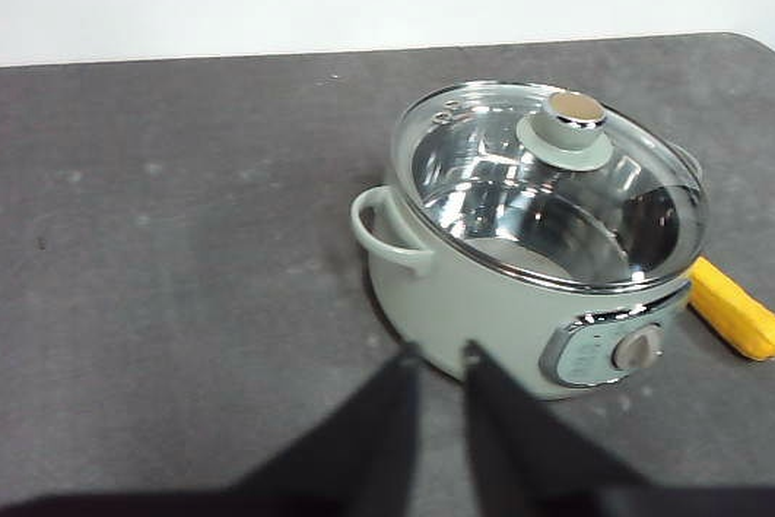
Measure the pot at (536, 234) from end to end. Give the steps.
Real size ~ 21.7 cm
Edges: (390, 164), (672, 318)
Size in the image = sqrt((672 - 390)**2 + (318 - 164)**2) = 321 px
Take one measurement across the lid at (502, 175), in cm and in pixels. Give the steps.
Real size ~ 23.6 cm
Edges: (393, 151), (705, 221)
Size in the image = sqrt((705 - 393)**2 + (221 - 151)**2) = 320 px
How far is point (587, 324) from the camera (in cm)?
41.7
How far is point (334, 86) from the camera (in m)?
0.778
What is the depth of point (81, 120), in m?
0.651
